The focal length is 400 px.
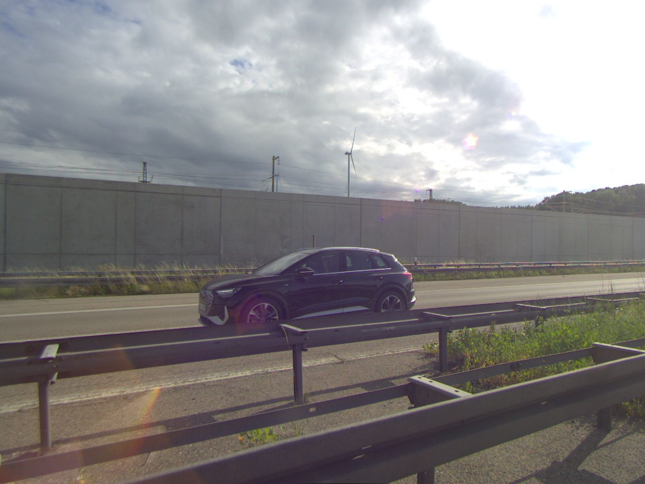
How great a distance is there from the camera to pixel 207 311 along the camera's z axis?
9973mm

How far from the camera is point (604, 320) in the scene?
16.6ft

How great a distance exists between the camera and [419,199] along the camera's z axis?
31.5 metres

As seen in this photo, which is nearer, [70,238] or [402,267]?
[402,267]

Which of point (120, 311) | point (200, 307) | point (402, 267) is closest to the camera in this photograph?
point (402, 267)

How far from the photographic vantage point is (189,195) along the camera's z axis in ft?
77.0

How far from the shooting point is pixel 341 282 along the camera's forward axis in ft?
25.5

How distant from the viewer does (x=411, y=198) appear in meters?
31.1

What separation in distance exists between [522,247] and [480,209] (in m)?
6.68

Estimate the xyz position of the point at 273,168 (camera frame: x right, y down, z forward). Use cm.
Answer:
(-586, -844, 4805)

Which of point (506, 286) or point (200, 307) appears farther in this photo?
point (506, 286)

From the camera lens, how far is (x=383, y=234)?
29.8 metres

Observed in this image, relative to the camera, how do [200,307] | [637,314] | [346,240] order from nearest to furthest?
[637,314]
[200,307]
[346,240]

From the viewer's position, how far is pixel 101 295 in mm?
14742

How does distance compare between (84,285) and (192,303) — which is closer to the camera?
(192,303)

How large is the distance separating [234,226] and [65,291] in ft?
33.7

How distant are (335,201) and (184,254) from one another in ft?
34.6

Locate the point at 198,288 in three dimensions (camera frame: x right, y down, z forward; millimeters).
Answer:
(-5309, 1904, 17388)

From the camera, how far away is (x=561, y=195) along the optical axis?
249ft

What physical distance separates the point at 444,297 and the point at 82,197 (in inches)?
774

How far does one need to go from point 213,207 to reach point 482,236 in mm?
23500

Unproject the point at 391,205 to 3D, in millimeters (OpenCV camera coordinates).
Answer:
(5353, -2705, 30269)

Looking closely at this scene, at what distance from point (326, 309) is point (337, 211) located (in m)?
20.6
